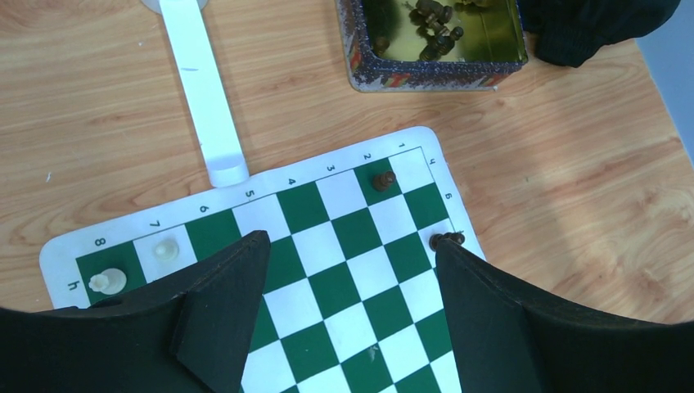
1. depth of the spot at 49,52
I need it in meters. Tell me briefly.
In camera coordinates, the spot at 49,52 has a depth of 0.268 m.
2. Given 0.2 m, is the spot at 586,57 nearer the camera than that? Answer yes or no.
No.
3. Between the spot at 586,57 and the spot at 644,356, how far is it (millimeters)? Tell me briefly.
Taking depth into account, the spot at 644,356 and the spot at 586,57 are 463 mm apart.
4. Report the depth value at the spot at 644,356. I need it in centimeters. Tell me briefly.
In camera coordinates, the spot at 644,356 has a depth of 4.6 cm.
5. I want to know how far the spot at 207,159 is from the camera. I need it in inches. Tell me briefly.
From where the picture was taken, the spot at 207,159 is about 10.6 in away.
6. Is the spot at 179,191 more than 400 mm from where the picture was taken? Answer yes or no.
No.
